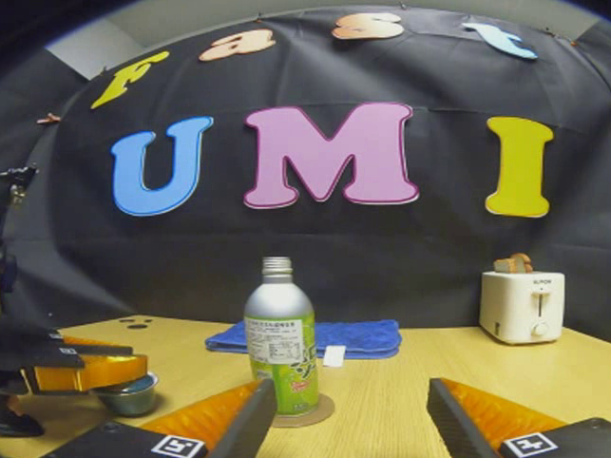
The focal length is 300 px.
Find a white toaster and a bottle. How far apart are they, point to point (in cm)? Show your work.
White toaster: at (524, 295), depth ≈ 47.1 cm
Bottle: at (278, 312), depth ≈ 25.7 cm
Difference across the image ≈ 36.9 cm
Depth difference = 47.1 − 25.7 = 21.4 cm
Total distance = √(difference across the image² + depth difference²) = √(36.9² + 21.4²) = 42.7 cm
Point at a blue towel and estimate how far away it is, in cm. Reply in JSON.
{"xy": [368, 338], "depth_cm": 53.4}
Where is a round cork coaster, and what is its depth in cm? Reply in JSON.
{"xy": [283, 421], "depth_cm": 27.3}
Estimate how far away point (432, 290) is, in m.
0.655
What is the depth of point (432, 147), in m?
0.577
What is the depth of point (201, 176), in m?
0.603
